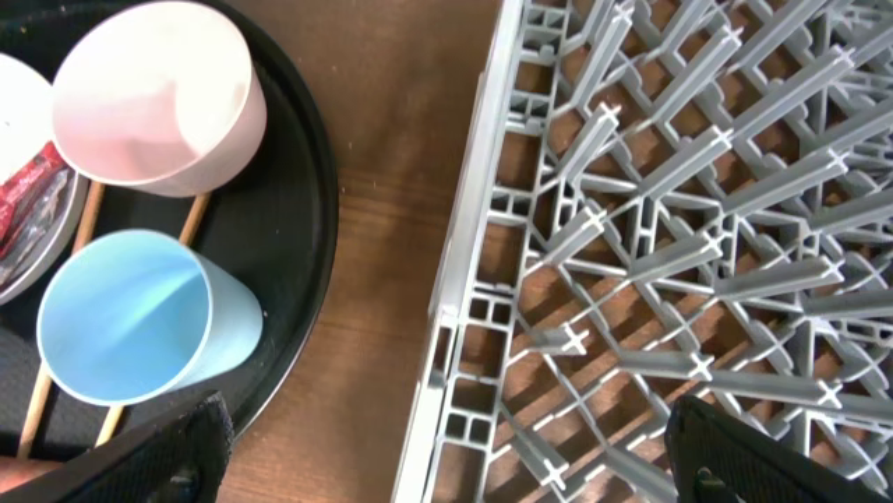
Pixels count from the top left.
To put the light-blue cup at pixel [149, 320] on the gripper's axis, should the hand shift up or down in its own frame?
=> Down.
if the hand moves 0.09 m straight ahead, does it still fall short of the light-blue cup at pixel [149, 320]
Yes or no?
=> Yes.
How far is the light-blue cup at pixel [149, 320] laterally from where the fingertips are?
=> Left: 17.2 cm.
